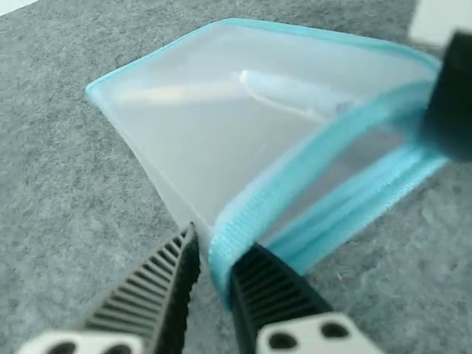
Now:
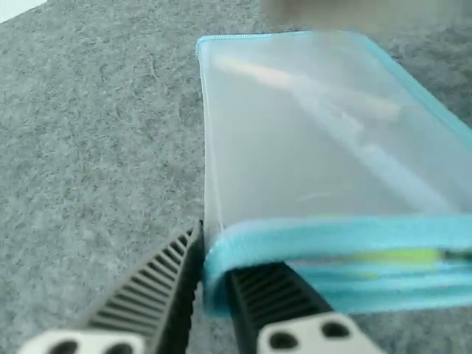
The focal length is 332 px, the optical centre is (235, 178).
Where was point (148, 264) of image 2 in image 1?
on the gripper
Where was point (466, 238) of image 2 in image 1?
moved
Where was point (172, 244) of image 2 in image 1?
on the gripper
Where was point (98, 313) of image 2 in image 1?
on the gripper
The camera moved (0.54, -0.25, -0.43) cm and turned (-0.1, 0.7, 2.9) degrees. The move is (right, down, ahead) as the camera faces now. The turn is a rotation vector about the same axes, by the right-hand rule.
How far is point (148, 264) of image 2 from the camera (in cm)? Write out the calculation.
In image 1: it moves with the camera, so can't triangulate
Estimated depth ≈ 10.0 cm
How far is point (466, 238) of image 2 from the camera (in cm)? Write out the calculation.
In image 1: it moved, so can't triangulate
Estimated depth ≈ 10.5 cm
